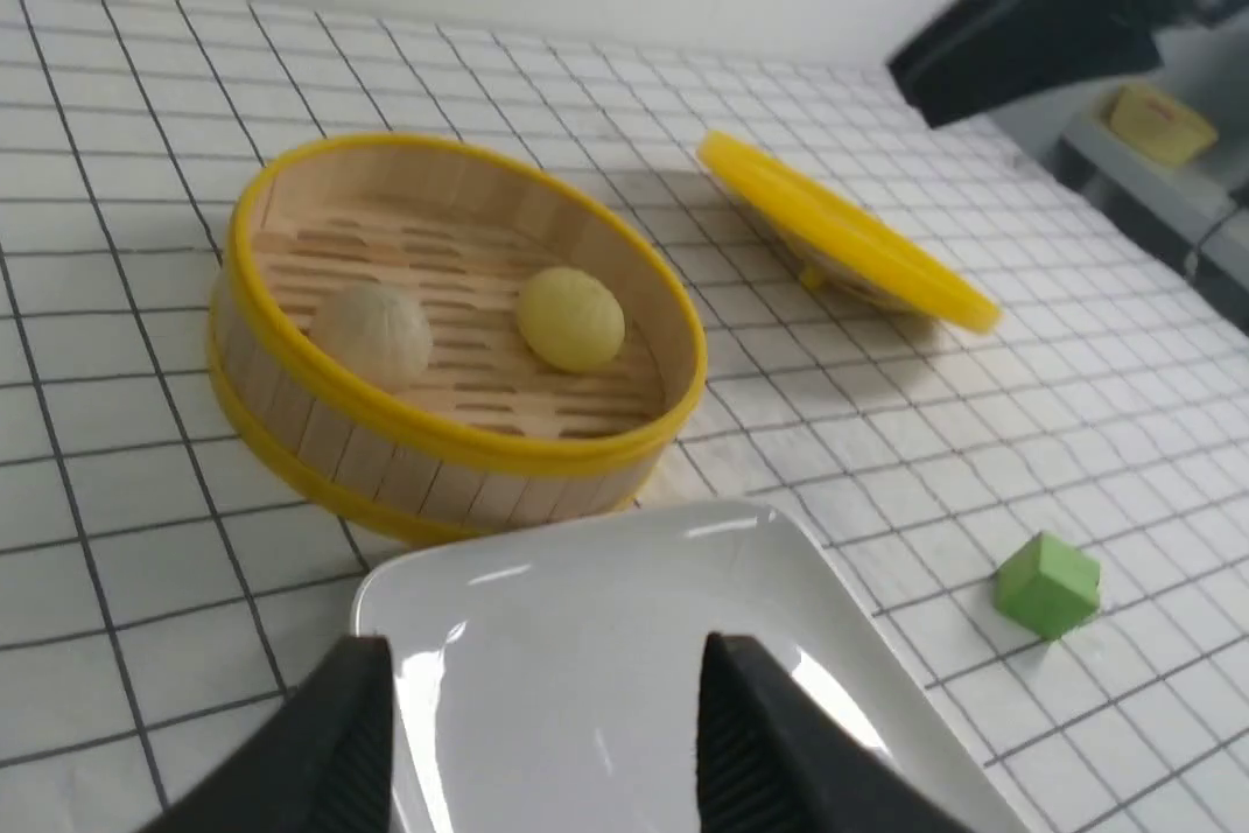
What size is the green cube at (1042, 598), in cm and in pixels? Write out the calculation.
Physical size ≈ 4.6 cm
Opposite edges: (1026, 626), (1072, 548)
Size in the image = √((1072 − 1026)² + (626 − 548)²) = 91 px
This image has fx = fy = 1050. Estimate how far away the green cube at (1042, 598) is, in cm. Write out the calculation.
Depth = focal length × physical size / size in the image = 1050 × 4.6 / 91 = 53.1 cm
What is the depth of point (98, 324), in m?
0.447
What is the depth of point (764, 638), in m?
0.444
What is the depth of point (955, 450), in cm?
60.8
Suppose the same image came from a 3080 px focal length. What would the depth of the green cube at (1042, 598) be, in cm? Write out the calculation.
Depth = focal length × physical size / size in the image = 3080 × 4.6 / 91 = 155.7 cm
